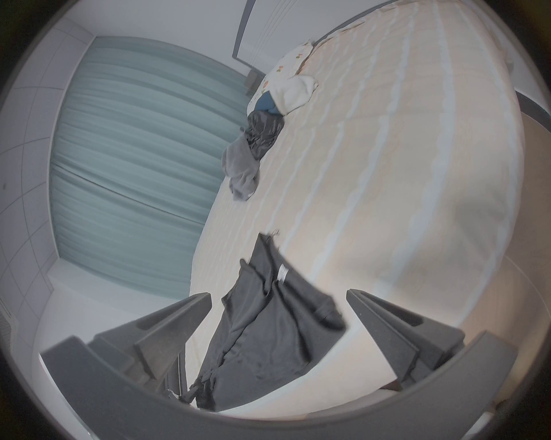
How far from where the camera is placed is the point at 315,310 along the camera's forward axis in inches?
5.73

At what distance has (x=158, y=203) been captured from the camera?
1409 mm

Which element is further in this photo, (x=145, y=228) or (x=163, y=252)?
(x=163, y=252)

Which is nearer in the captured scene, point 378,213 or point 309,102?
point 378,213

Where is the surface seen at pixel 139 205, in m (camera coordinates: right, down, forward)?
(-1.544, -0.169, 1.318)

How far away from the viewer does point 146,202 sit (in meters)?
1.34

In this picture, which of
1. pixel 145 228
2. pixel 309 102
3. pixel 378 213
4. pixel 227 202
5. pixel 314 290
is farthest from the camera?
pixel 145 228

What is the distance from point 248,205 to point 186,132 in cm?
138.2

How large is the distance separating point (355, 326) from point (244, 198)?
43.2cm

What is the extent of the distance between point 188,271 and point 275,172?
7.097 feet

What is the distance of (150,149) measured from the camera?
1.13 metres

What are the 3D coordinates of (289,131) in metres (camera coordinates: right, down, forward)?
(0.040, -0.246, 0.371)

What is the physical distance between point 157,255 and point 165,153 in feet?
4.29

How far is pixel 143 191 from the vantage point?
4.194ft

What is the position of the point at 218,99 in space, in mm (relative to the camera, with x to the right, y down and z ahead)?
(-564, -1207, 1169)

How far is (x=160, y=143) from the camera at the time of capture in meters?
1.15

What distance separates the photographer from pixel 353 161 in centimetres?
16.8

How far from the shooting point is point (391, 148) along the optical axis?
0.407 feet

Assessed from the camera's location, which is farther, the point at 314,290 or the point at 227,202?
the point at 227,202

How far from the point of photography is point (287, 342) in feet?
0.50

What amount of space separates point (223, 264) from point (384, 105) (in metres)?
0.56

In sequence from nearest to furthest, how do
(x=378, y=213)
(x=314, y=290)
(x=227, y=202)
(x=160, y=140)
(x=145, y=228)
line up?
(x=378, y=213), (x=314, y=290), (x=227, y=202), (x=160, y=140), (x=145, y=228)
